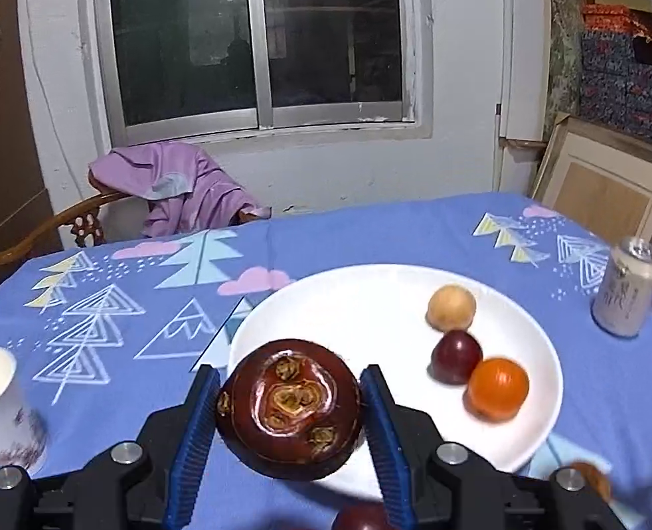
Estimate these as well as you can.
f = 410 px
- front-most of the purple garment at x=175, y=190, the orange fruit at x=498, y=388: the orange fruit
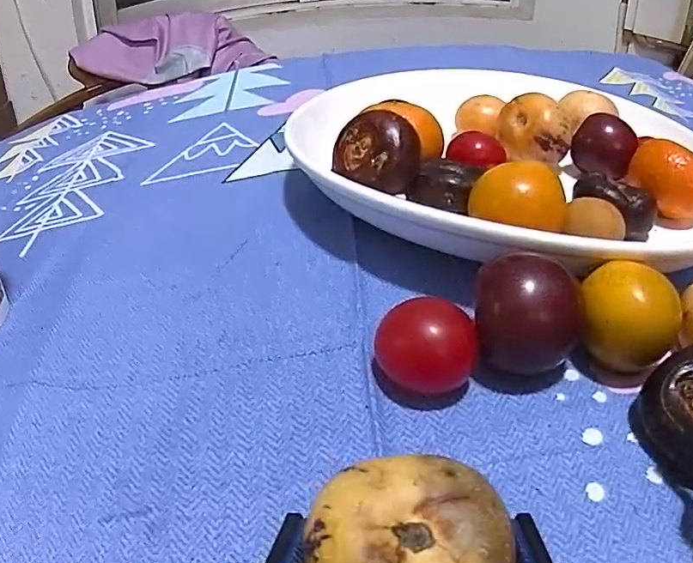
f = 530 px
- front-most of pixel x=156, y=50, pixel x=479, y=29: pixel x=156, y=50
